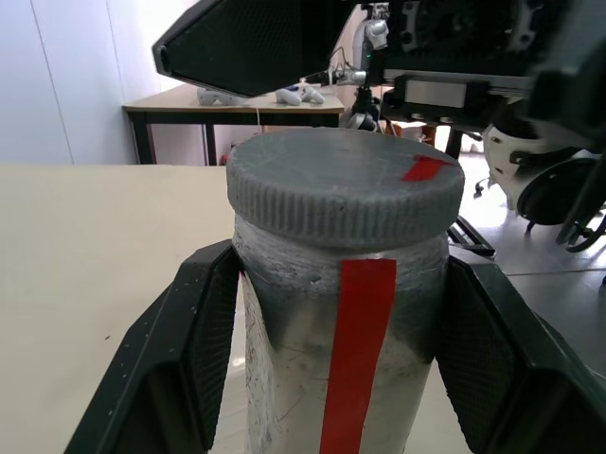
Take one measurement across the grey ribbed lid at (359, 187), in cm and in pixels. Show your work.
Physical span ≈ 4.4 cm
Endpoints: (228, 185), (462, 190)
Span in the image = sqrt((462 - 228)^2 + (190 - 185)^2) = 234 px
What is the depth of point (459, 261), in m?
0.079
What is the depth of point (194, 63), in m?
0.091
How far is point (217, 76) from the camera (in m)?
0.099
